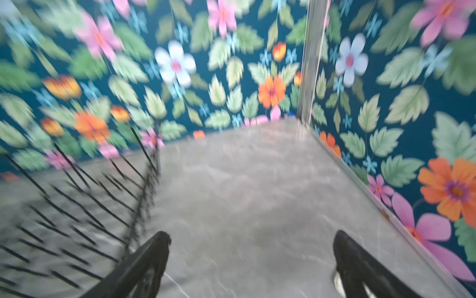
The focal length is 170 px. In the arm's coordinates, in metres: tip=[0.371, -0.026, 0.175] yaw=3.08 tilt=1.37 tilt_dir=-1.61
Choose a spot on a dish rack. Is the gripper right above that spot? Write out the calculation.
Dish rack: pixel (142, 201)
Where the gripper would land: below the image
Gap right in the image: about -0.231 m
Gap up in the image: about 0.155 m
Image right, in the arm's axes = (cos(yaw), sin(yaw)) = (cos(3.08), sin(3.08)) = (-0.998, 0.062)
Image up, in the arm's axes = (-sin(yaw), cos(yaw)) = (-0.062, -0.998)
Move = gap right * image right + gap up * image up = -0.231 * (-0.998, 0.062) + 0.155 * (-0.062, -0.998) = (0.221, -0.169) m
Goal = tip + move = (0.371, -0.026) + (0.221, -0.169) = (0.592, -0.195) m
Length of the move = sqrt(0.221^2 + (-0.169)^2) = 0.278 m
Lined up (within 0.02 m)? 0.278 >= 0.02, so no
